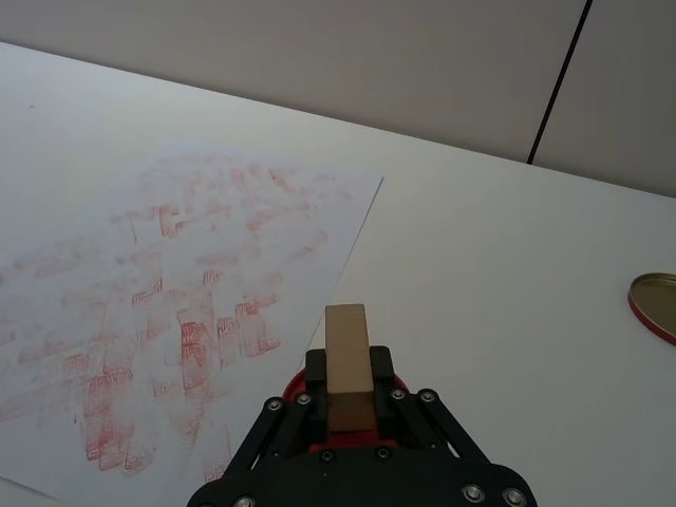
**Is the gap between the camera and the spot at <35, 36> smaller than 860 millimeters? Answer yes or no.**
yes

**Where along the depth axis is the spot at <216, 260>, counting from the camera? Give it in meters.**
about 0.282 meters

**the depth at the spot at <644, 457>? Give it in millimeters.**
about 195 millimeters

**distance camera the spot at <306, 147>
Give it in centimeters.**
about 40.7 centimeters

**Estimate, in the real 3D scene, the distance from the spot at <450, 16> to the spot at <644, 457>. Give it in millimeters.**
about 349 millimeters

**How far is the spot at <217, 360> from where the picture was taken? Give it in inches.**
about 8.8 inches

